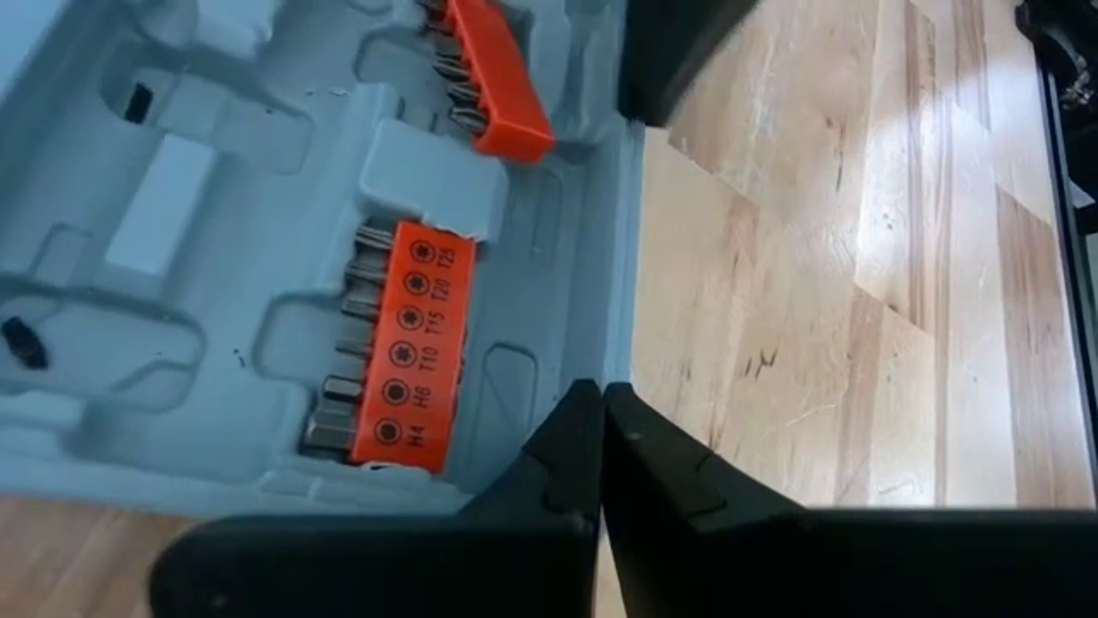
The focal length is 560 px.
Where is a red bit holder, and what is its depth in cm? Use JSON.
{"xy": [498, 110], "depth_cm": 12.4}
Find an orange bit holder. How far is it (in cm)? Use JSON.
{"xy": [414, 369], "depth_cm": 10.7}
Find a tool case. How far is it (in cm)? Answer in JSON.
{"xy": [230, 129], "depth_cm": 11.5}
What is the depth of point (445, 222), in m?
0.12
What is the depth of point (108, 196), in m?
0.10
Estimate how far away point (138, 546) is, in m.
0.10
